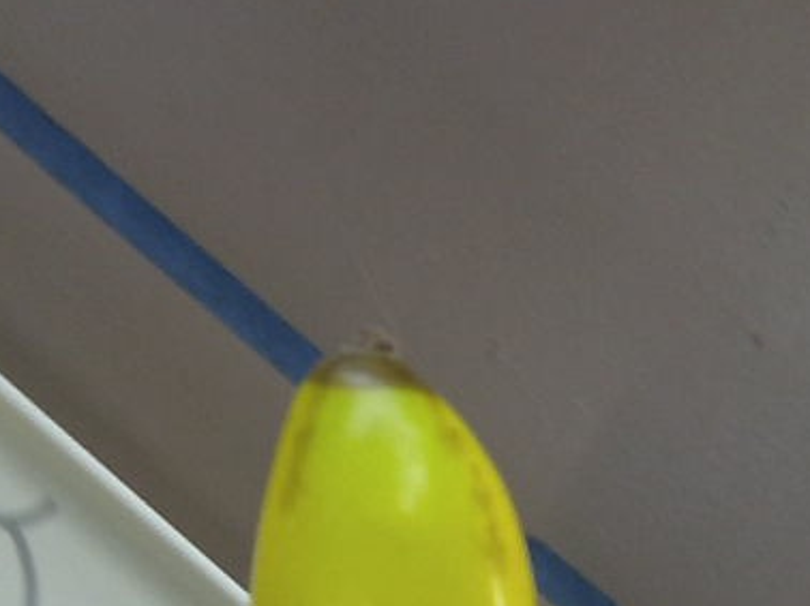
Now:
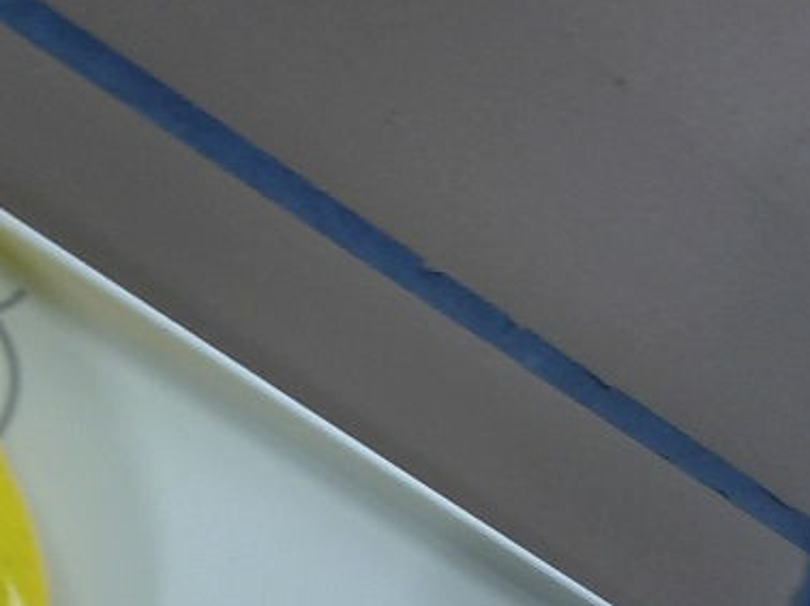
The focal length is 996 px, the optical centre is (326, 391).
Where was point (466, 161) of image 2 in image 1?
[578, 415]
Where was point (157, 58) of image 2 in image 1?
[247, 263]
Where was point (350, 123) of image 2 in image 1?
[451, 357]
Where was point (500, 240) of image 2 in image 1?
[608, 510]
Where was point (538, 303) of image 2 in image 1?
[646, 589]
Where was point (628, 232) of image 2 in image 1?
[761, 519]
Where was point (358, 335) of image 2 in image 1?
hidden
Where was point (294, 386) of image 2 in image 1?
out of view
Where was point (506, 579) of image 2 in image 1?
out of view
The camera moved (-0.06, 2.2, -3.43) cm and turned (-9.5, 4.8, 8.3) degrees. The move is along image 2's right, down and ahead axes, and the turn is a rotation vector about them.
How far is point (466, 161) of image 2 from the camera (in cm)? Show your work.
Same point in image 1: (578, 415)
Lens distortion: small
Without the rotation = (578, 415) rotated by (9.5, -4.8, -8.3) degrees = (482, 220)
Shift in y = 220 − 161 = 59 px
Pixels from centre = 220 − 391 = -171 px
Depth = (focal length × move down − pixels from centre × move ahead) ÷ shift = (996 × 2.2 − (-171) × (-3.43)) ÷ 59 = (2191.2 − 586.53) ÷ 59 = 1604.67 ÷ 59 = 27.2 cm
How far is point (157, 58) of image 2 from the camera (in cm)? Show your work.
Same point in image 1: (247, 263)
Lens distortion: small
Without the rotation = (247, 263) rotated by (9.5, -4.8, -8.3) degrees = (127, 108)
Shift in y = 108 − 58 = 50 px
Pixels from centre = 108 − 391 = -283 px
Depth = (focal length × move down − pixels from centre × move ahead) ÷ shift = (996 × 2.2 − (-283) × (-3.43)) ÷ 50 = (2191.2 − 970.69) ÷ 50 = 1220.51 ÷ 50 = 24.4 cm
